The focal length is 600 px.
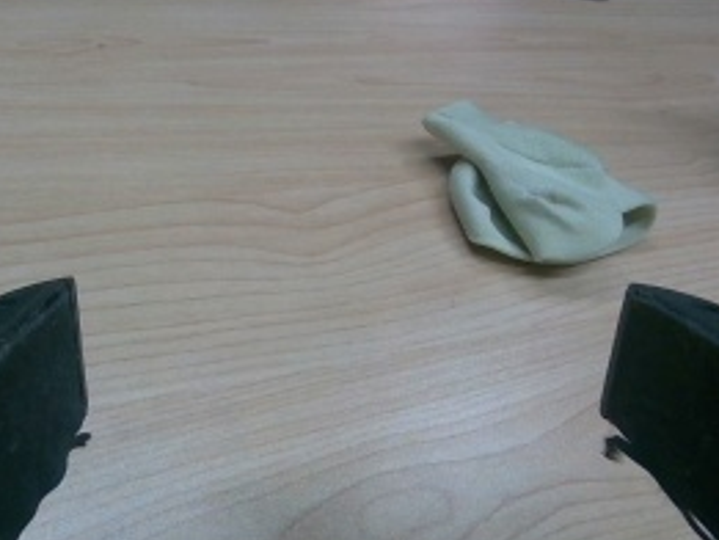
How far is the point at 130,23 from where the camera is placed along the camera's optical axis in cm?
33.1

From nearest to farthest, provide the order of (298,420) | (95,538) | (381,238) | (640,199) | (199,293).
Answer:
(95,538)
(298,420)
(199,293)
(381,238)
(640,199)

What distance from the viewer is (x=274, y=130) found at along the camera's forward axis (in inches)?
10.52

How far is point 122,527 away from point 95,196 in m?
0.126

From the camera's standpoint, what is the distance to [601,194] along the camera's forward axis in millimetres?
235

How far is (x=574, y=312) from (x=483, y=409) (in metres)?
0.061

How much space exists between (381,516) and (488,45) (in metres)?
0.344

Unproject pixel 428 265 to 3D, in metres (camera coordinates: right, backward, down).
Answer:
(0.023, -0.216, -0.001)

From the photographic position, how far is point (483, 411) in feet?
0.561

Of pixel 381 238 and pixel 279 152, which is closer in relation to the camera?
pixel 381 238

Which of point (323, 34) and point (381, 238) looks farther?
point (323, 34)

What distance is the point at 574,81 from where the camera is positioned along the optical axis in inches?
15.04

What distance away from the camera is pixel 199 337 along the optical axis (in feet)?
0.553

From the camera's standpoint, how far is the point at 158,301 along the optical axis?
0.176m

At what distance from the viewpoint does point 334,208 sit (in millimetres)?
232

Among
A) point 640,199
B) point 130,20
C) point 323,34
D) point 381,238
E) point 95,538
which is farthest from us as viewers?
point 323,34

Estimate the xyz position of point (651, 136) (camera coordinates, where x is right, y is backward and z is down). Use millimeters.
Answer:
(153, -338, -71)

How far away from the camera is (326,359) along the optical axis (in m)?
0.173

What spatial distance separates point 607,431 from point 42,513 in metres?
0.148

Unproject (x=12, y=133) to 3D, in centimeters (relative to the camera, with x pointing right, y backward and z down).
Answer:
(-14.0, -22.7, -5.6)

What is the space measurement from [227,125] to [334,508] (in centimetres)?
18.2

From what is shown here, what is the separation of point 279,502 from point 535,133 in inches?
7.29

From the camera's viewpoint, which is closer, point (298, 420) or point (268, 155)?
point (298, 420)
